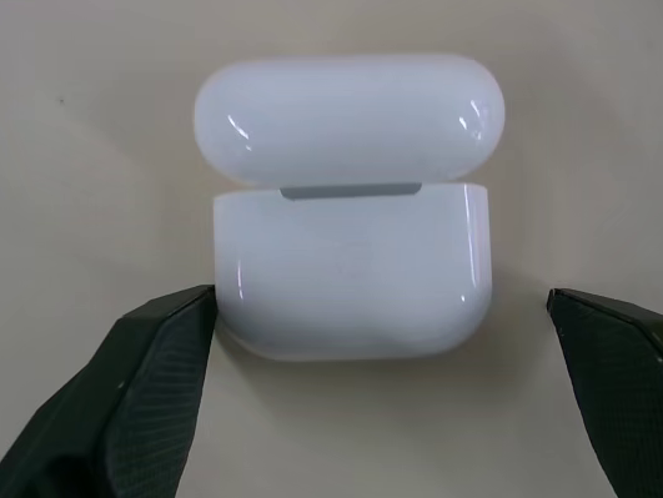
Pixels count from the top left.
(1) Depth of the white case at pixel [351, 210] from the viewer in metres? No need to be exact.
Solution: roughly 0.09 m
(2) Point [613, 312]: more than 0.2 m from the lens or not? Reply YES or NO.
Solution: NO
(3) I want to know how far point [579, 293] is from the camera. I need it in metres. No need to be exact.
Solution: roughly 0.09 m
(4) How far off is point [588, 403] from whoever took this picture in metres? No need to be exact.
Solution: roughly 0.08 m
